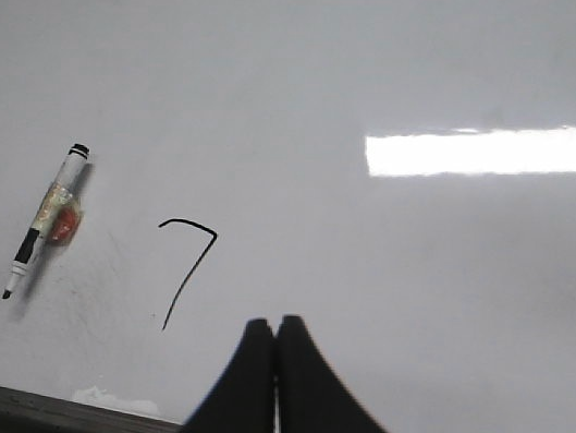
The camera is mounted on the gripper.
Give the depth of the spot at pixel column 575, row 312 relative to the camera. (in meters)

0.312 meters or so.

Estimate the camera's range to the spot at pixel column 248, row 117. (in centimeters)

Around 43.7 centimeters.

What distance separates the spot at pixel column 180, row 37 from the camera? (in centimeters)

It's about 49.3 centimeters away.

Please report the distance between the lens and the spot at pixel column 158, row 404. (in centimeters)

It's about 36.9 centimeters away.

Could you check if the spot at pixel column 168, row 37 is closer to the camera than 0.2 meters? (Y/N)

N

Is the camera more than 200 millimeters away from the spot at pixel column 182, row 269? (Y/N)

Y

